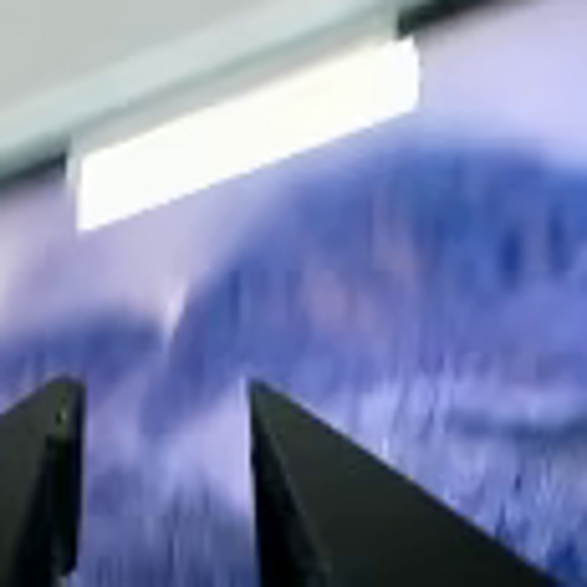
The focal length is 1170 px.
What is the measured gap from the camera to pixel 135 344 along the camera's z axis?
0.938 meters

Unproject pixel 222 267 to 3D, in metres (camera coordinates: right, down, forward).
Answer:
(-0.058, -0.021, 0.950)

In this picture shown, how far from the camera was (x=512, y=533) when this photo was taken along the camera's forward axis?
0.720m

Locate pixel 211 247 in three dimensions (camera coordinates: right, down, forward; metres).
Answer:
(-0.067, -0.038, 0.970)

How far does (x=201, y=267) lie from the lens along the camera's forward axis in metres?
0.960

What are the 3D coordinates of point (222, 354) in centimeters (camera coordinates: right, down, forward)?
(-5.4, 4.7, 89.4)

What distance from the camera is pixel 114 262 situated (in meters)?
1.010

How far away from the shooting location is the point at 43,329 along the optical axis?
0.996 metres

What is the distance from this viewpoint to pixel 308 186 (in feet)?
3.162

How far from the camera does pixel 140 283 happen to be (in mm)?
980

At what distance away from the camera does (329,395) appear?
0.831m

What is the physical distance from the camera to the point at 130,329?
0.953m
